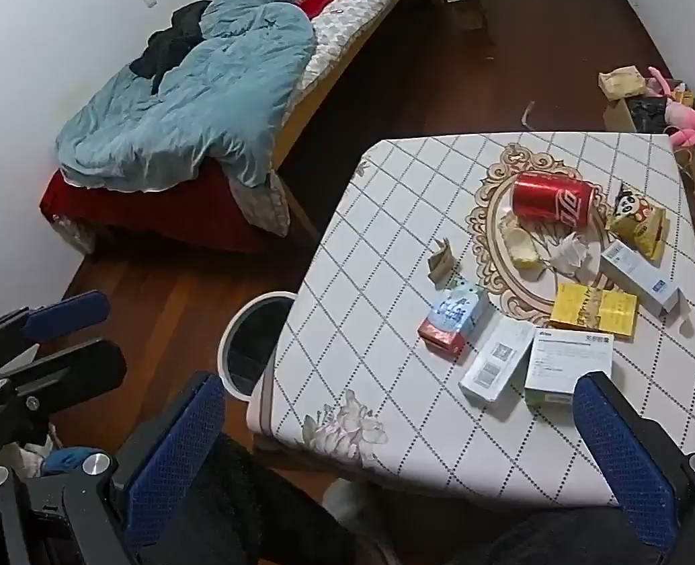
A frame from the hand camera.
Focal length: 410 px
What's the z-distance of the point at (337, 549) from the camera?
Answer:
62.2 cm or so.
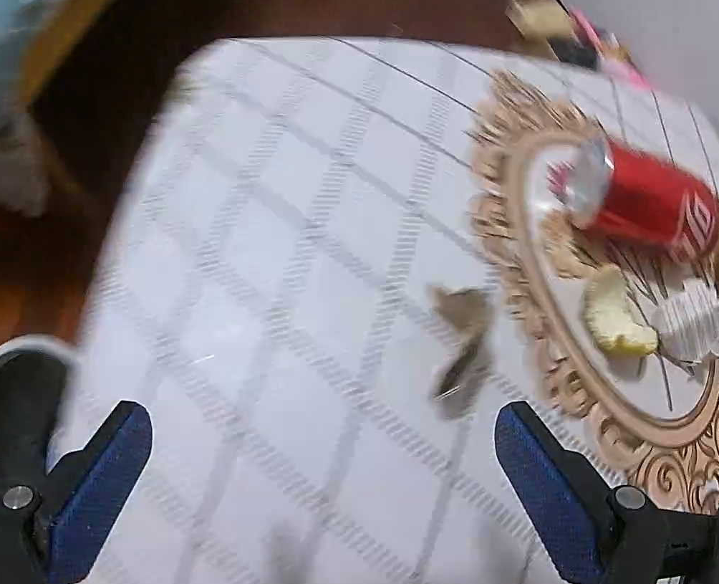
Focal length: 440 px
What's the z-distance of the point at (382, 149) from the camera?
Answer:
30.4 cm or so.
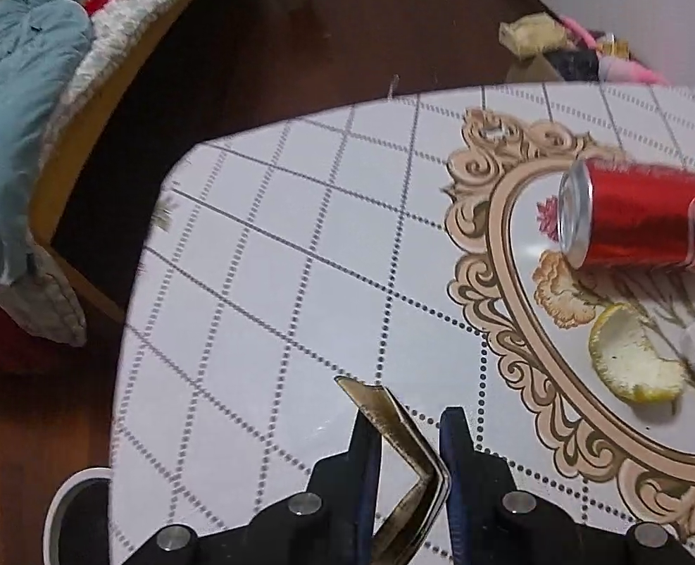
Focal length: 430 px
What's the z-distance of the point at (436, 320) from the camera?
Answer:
24.7 cm or so.
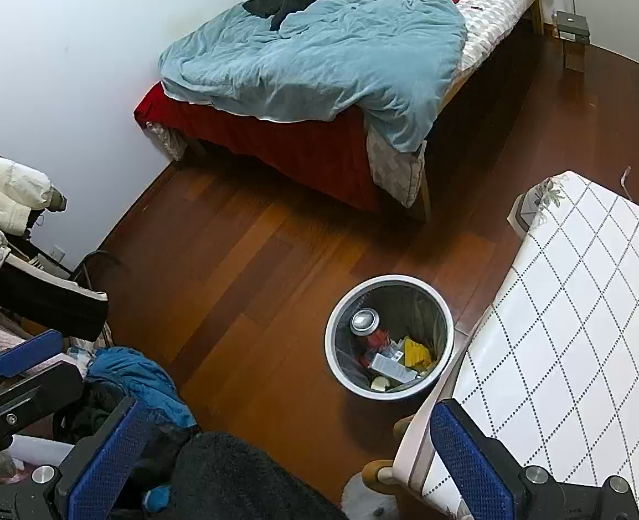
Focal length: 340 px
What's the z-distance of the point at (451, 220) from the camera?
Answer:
103.6 cm or so.
